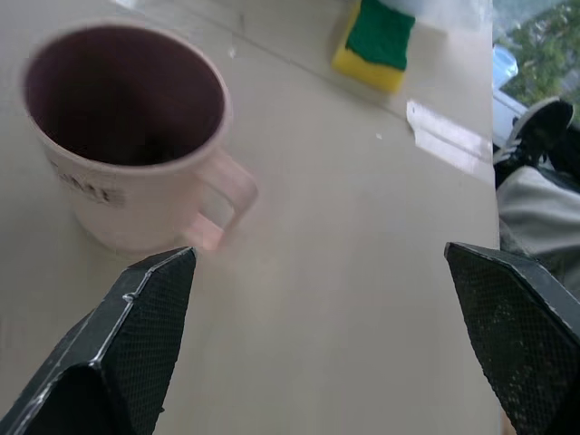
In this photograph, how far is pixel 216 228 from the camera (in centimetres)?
23.6

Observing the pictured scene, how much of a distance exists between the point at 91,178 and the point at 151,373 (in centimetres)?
9.4

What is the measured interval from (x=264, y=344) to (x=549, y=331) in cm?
17.2

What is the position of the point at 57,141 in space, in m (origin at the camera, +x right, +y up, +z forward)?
(-0.105, 0.035, 0.163)

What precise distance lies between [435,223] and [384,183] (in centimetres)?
5.6

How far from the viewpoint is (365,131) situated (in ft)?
1.08

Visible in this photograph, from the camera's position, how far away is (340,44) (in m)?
0.38

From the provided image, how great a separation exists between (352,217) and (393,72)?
0.17 metres

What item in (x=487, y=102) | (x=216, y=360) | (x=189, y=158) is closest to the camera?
(x=189, y=158)

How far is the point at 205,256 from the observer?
22.6cm

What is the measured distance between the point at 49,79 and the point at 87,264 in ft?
0.33

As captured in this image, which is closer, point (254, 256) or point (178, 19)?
point (254, 256)

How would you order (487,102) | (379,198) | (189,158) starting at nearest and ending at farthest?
(189,158) → (379,198) → (487,102)

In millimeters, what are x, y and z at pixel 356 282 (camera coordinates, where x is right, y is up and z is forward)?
(51, -46, 254)

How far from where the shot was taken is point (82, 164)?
13.0 centimetres

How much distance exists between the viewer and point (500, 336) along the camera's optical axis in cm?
7.7

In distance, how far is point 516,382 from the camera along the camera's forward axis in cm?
7.1

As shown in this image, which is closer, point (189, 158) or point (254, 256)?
point (189, 158)

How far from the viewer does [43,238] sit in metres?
0.20

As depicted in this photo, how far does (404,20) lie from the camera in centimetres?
38.3

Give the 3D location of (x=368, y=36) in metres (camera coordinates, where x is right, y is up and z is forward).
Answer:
(0.082, 0.179, 0.352)

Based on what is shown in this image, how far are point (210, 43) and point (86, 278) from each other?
0.23m

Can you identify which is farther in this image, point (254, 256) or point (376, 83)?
point (376, 83)
